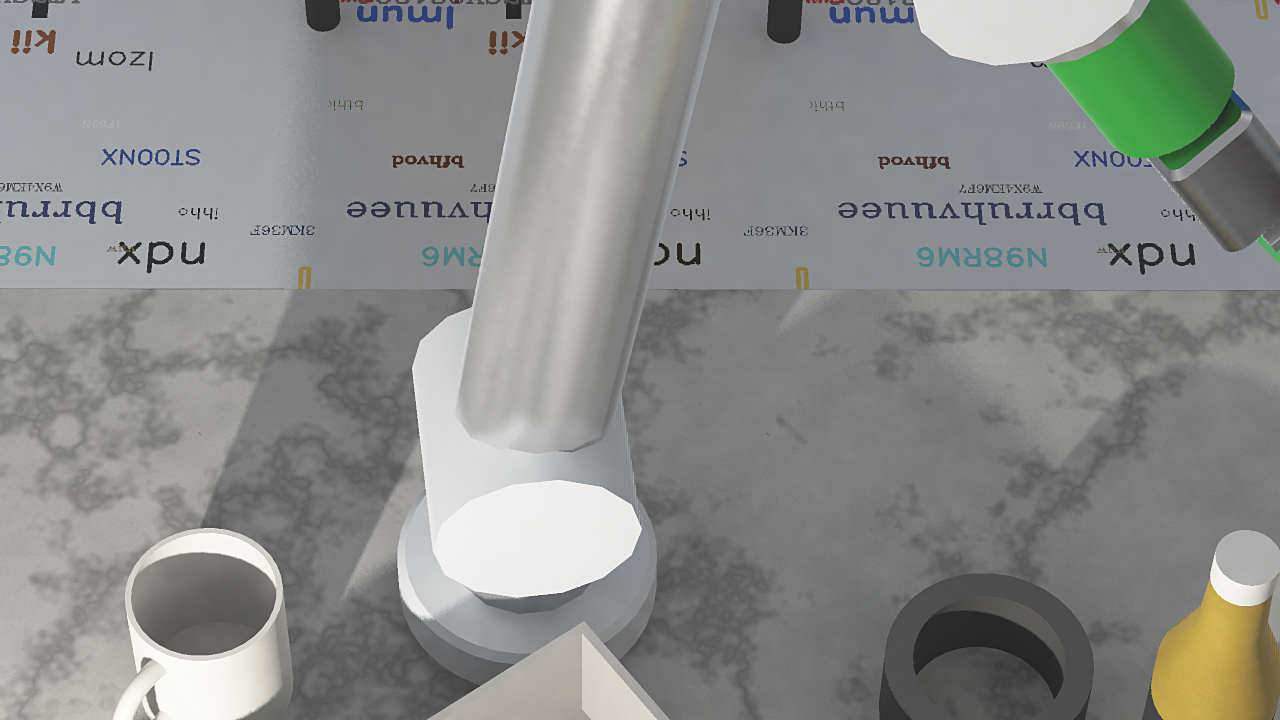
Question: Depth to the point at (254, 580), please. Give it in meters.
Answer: 1.94

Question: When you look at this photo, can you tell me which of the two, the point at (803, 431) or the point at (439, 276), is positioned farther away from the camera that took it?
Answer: point at (439, 276)

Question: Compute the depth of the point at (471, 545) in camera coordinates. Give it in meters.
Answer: 1.87

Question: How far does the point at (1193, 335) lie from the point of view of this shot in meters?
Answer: 2.10

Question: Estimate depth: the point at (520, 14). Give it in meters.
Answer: 3.21

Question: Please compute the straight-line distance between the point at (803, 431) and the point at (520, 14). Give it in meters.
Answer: 1.20

